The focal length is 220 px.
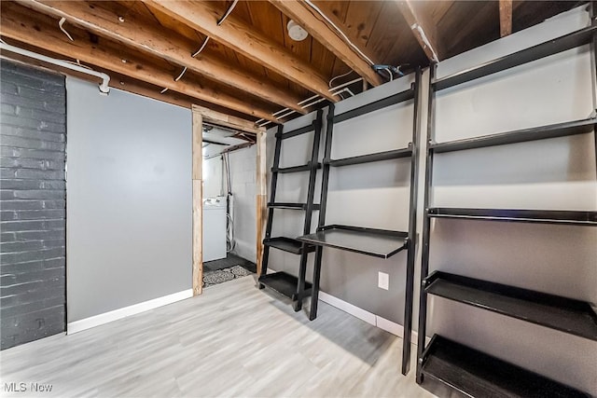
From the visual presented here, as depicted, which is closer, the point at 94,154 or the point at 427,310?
the point at 427,310

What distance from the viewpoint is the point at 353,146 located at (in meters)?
2.17

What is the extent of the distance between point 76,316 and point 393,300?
2.76 metres

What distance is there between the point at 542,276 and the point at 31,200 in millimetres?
3565

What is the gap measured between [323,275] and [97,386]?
1.92m

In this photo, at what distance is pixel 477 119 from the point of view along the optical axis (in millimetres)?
1462

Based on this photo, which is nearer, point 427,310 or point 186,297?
point 427,310

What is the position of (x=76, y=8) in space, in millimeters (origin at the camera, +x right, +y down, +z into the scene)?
(-1333, -1145, 1304)

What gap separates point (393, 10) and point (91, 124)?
8.56ft

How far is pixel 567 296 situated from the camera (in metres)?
1.17

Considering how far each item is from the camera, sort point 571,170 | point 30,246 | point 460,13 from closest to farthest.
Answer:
1. point 571,170
2. point 460,13
3. point 30,246

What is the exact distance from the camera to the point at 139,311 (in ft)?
7.18

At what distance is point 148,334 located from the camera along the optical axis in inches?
73.9

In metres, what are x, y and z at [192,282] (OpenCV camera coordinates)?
(-1.24, 0.99, 2.54)

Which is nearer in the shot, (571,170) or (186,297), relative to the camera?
(571,170)

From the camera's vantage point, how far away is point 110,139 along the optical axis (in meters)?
2.04

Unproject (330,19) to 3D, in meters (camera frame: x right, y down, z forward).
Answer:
(0.20, -1.12, 1.35)

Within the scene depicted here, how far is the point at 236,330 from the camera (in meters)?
1.93

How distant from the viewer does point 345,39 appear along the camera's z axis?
1508 mm

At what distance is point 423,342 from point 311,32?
208cm

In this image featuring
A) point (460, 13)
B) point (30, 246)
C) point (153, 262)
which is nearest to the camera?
point (460, 13)

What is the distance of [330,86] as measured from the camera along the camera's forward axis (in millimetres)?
2246

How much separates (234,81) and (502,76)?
6.56 feet
